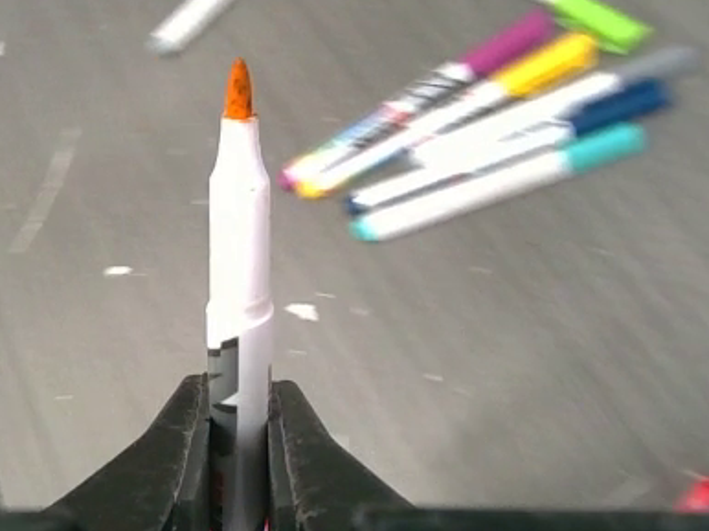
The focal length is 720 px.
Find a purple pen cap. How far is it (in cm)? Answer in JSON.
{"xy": [537, 28], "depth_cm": 32.0}
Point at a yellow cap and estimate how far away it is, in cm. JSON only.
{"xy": [573, 52], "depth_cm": 31.0}
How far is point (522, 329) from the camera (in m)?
0.302
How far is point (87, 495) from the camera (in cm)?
8.7
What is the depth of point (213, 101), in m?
0.387
